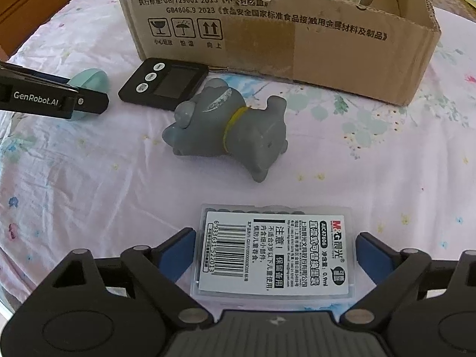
nearer to lens (the white label near (251, 253) / the black timer) - The white label.
the white label near (251, 253) major axis length - 7.7 cm.
the white label near (251, 253) to the cardboard box near (373, 51) straight line - 15.1 cm.
the toy animal distance to camera - 15.5 cm.
